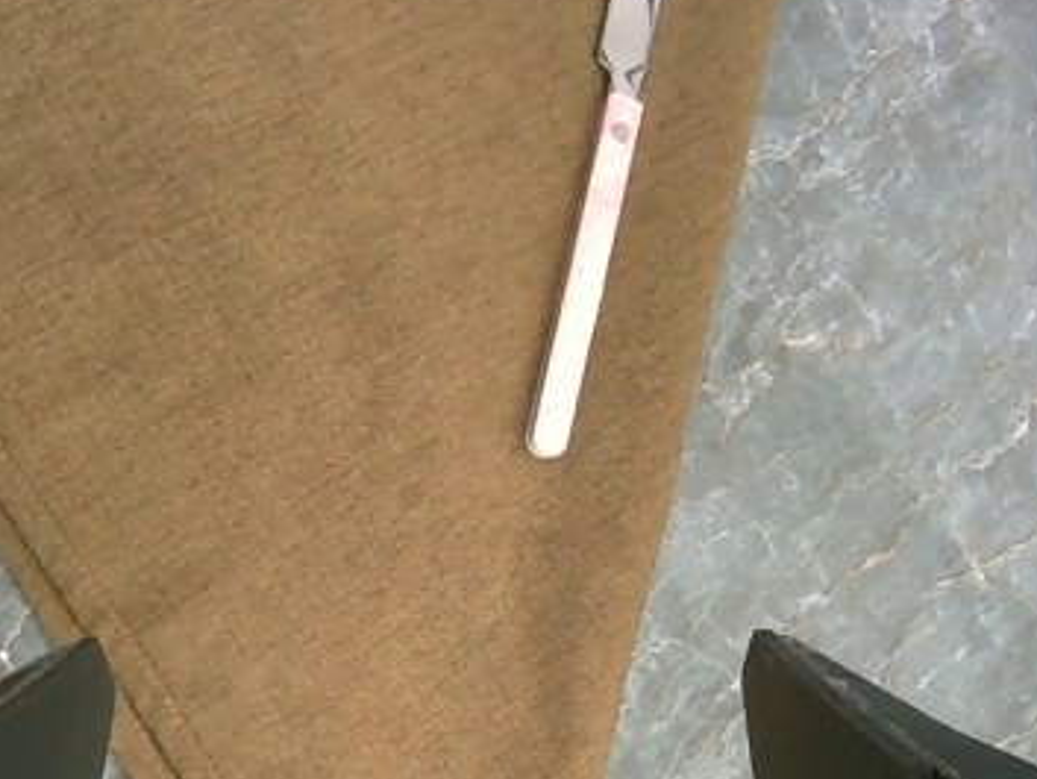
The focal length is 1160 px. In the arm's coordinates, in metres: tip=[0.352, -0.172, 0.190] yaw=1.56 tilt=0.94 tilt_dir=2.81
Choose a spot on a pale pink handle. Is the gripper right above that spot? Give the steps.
Pale pink handle: at (553, 415)
Where the gripper would land: (170, 591)
Error right in the picture: about 0.115 m
Error up in the picture: about 0.051 m
Picture right, in the arm's axes = (cos(yaw), sin(yaw)) = (cos(1.56), sin(1.56)) = (0.011, 1.000)
Picture up, in the arm's axes = (-sin(yaw), cos(yaw)) = (-1.000, 0.011)
Move = error right * picture right + error up * picture up = 0.115 * (0.011, 1.000) + 0.051 * (-1.000, 0.011) = (-0.050, 0.116) m
New position = tip + move = (0.352, -0.172) + (-0.050, 0.116) = (0.302, -0.056) m
Length of the move = sqrt((-0.050)^2 + 0.116^2) = 0.126 m
Lined up (within 0.02 m)? 0.126 >= 0.02, so no
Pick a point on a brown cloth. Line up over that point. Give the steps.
Brown cloth: at (180, 130)
Where the gripper would land: (170, 591)
Error right in the picture: about 0.002 m
Error up in the picture: about 0.123 m
Picture right, in the arm's axes = (cos(yaw), sin(yaw)) = (cos(1.56), sin(1.56)) = (0.011, 1.000)
Picture up, in the arm's axes = (-sin(yaw), cos(yaw)) = (-1.000, 0.011)
Move = error right * picture right + error up * picture up = 0.002 * (0.011, 1.000) + 0.123 * (-1.000, 0.011) = (-0.123, 0.003) m
New position = tip + move = (0.352, -0.172) + (-0.123, 0.003) = (0.229, -0.169) m
Length of the move = sqrt((-0.123)^2 + 0.003^2) = 0.123 m
Lined up to begin with (within 0.02 m)? 0.123 >= 0.02, so no
